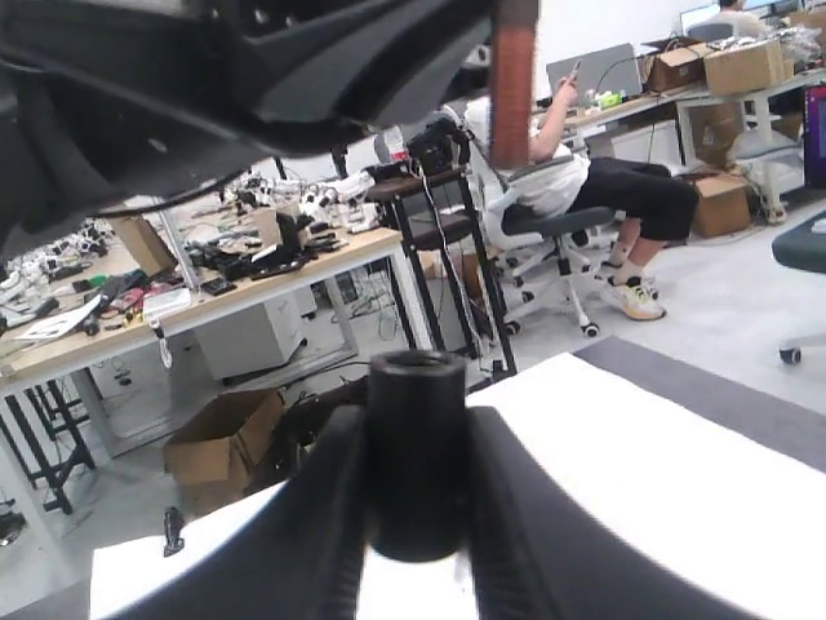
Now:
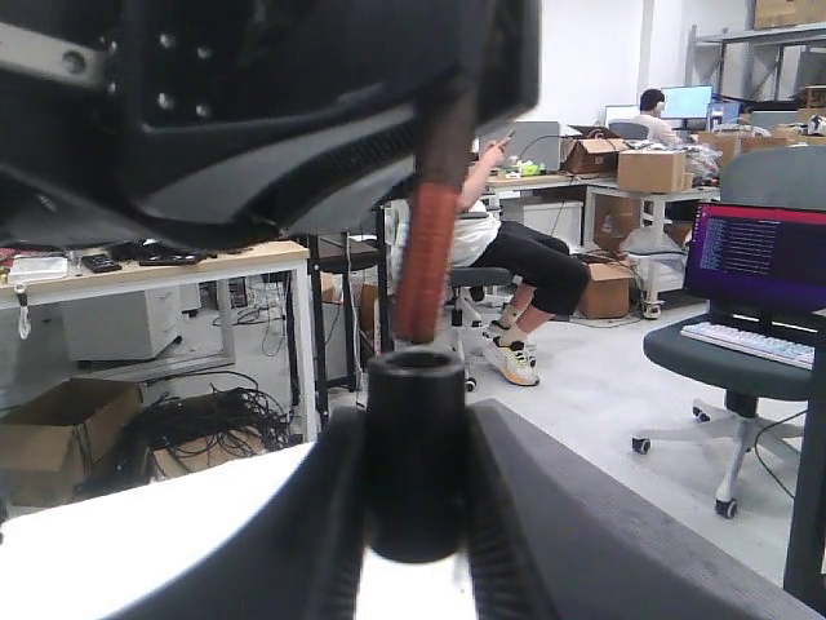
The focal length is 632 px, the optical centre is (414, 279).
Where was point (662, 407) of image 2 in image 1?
[807, 314]
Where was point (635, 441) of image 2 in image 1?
[784, 352]
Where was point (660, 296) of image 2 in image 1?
[782, 197]
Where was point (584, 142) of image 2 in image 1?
[662, 57]
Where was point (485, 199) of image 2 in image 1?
[568, 141]
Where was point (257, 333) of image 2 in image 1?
[373, 322]
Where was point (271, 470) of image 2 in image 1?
hidden
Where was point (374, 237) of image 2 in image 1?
[463, 206]
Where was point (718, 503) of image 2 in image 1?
out of view
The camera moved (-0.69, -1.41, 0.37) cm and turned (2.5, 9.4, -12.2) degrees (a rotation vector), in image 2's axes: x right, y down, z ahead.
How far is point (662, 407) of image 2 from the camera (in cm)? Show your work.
In image 1: (807, 314)
Lens distortion: small
Without the rotation = (807, 314) rotated by (-2.5, -9.4, 12.2) degrees = (661, 404)
Parallax in y = 404 - 407 = -3 px, too small to triangulate
Depth ≈ 234.4 cm
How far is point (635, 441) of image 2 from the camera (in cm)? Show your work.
In image 1: (784, 352)
Lens distortion: small
Without the rotation = (784, 352) rotated by (-2.5, -9.4, 12.2) degrees = (635, 435)
Parallax in y = 435 - 441 = -6 px, too small to triangulate
Depth ≈ 205.5 cm
